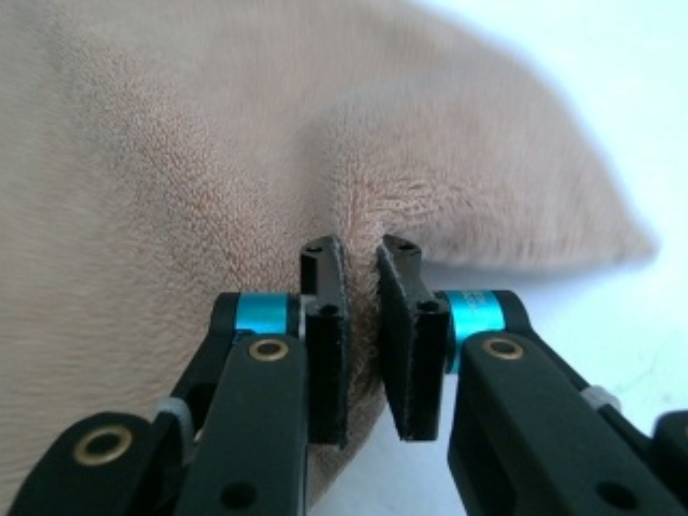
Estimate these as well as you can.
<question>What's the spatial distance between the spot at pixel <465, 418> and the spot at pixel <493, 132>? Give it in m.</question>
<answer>0.112 m</answer>
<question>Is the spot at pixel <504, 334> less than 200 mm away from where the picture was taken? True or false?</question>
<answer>True</answer>
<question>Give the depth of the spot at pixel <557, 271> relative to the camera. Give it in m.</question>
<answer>0.141 m</answer>
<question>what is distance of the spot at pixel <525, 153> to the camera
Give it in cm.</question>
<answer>15.4 cm</answer>
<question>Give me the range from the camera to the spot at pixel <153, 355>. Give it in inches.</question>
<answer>5.4 in</answer>
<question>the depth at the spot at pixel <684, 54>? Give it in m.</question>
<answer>0.193 m</answer>
